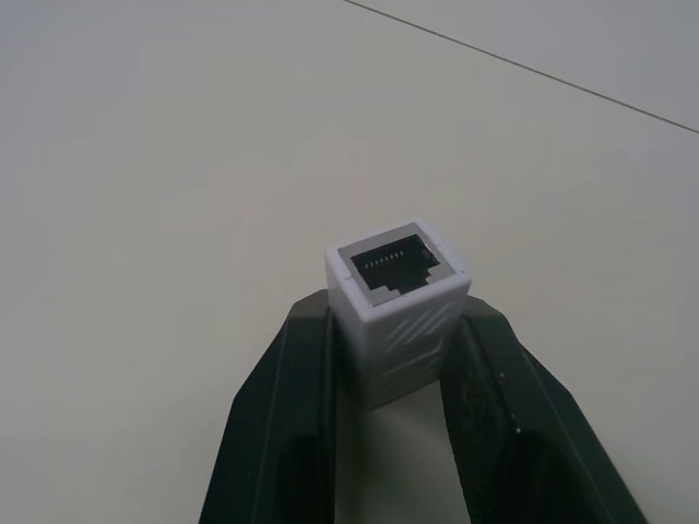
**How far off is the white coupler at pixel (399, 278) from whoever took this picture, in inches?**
2.7

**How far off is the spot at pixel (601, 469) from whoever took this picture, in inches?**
2.2

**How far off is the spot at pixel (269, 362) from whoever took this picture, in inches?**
2.7

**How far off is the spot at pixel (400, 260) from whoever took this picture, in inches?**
2.8

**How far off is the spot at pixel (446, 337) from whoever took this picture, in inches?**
3.0

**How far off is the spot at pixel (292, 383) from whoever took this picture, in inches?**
2.5

